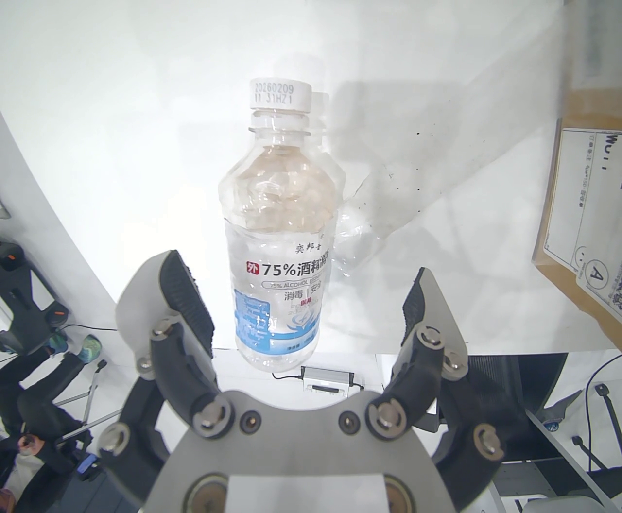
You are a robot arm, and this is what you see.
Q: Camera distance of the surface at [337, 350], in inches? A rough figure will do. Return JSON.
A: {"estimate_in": 10}
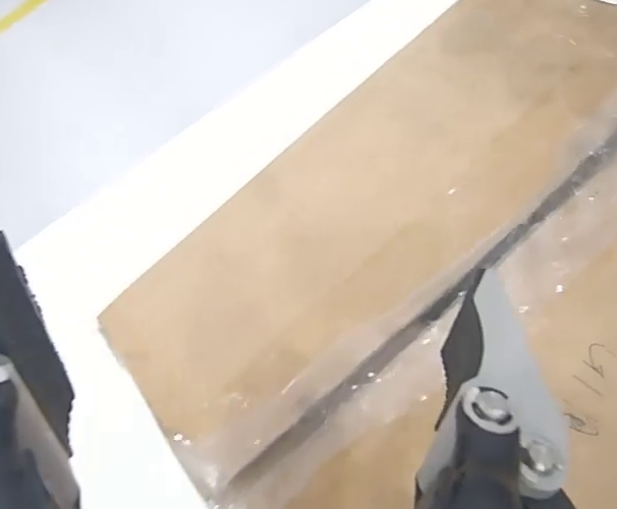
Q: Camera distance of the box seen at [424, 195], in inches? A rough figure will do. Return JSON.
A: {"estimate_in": 9}
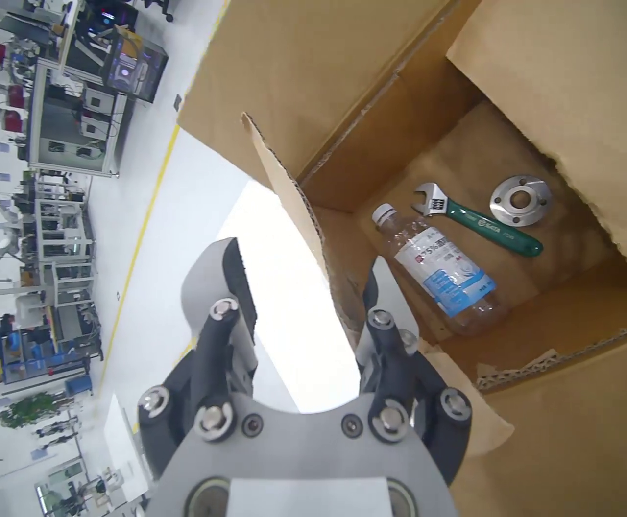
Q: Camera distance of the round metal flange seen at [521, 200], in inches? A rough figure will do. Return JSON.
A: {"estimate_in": 10}
